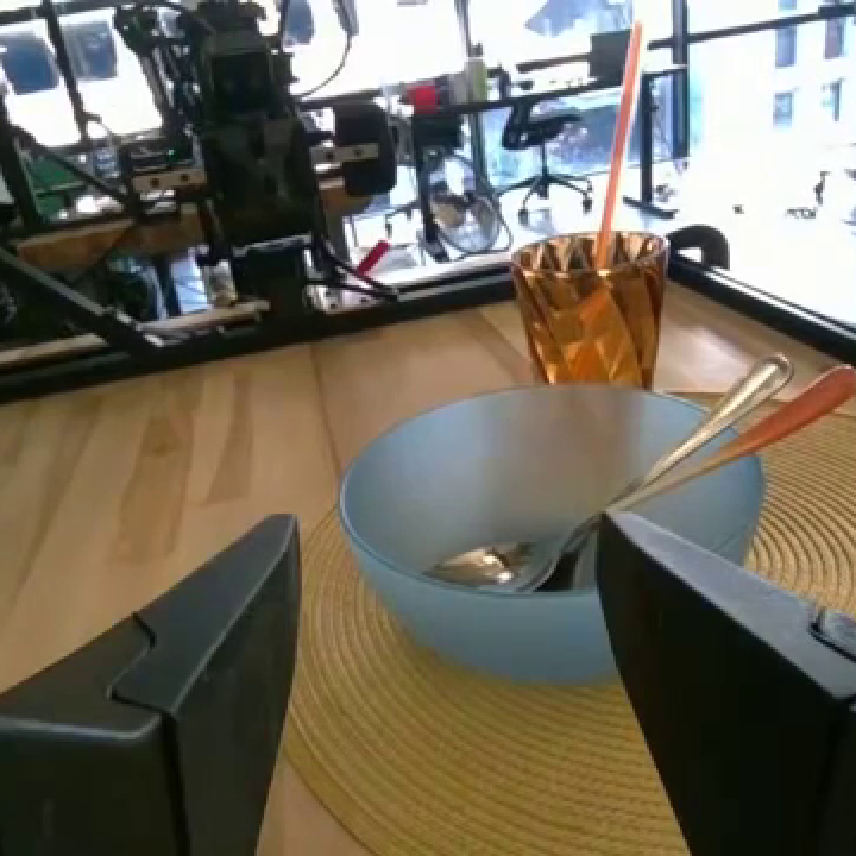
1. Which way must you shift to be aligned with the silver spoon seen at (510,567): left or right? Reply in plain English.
That's right.
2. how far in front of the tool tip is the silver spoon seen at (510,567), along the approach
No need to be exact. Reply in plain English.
22 centimeters ahead.
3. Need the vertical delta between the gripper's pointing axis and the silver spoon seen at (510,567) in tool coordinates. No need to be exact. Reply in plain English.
Approximately 13 centimeters down.
